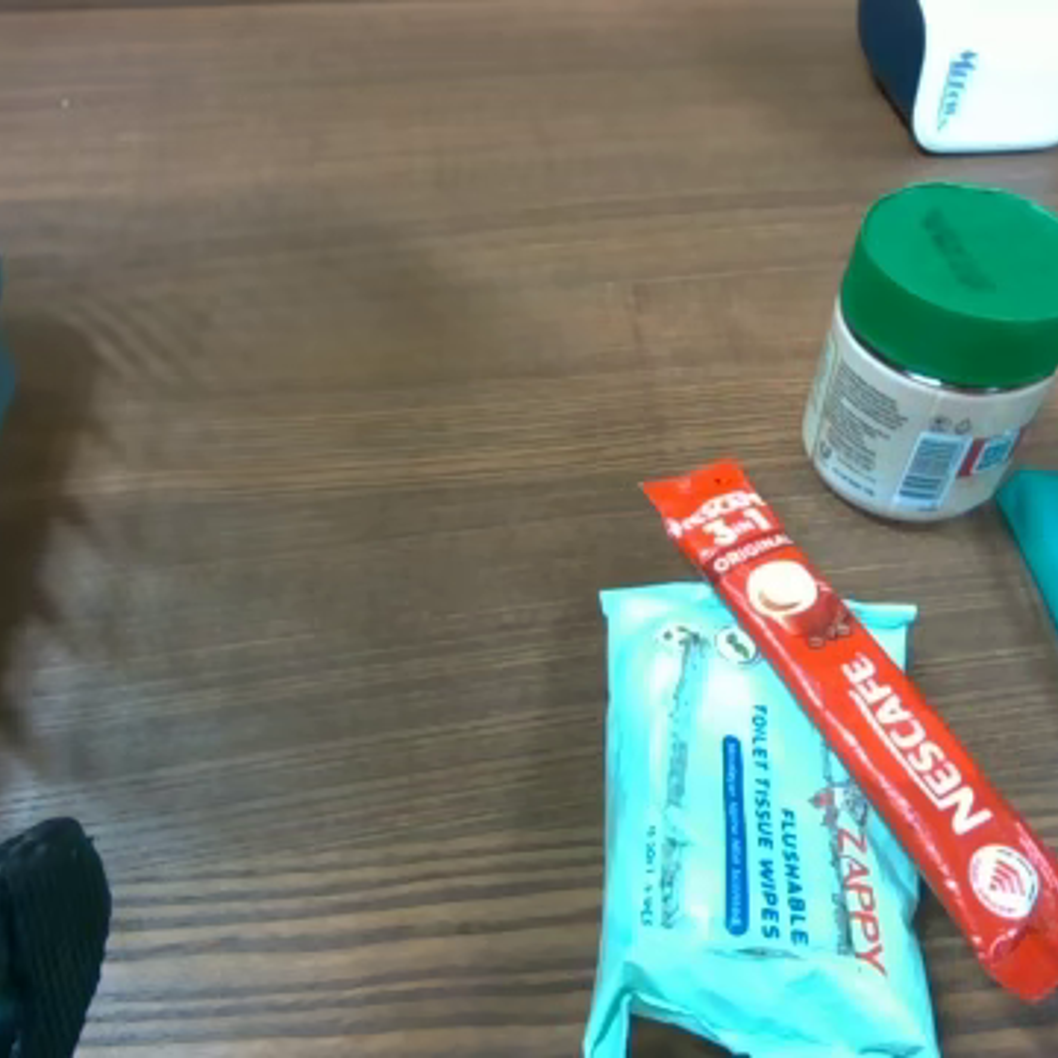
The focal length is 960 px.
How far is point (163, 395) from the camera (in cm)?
33.3
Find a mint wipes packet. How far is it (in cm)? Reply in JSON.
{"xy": [762, 956], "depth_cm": 18.8}
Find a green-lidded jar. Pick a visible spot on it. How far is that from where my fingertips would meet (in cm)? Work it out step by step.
Where the fingertips would meet: pixel (591, 869), depth ≈ 9.5 cm
Green-lidded jar: pixel (971, 274), depth ≈ 25.3 cm
Ahead = object depth - fingertip depth = 25.3 - 9.5 = 15.8 cm
Right of the fingertips ≈ 10.0 cm
Down from the fingertips ≈ -10.2 cm
Distance = sqrt(ahead^2 + right^2 + down^2) = sqrt(15.8^2 + 10.0^2 + (-10.2)^2) = 21.3 cm
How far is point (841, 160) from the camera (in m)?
0.447
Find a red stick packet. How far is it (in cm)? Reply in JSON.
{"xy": [1012, 894], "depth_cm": 19.8}
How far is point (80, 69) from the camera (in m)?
0.480
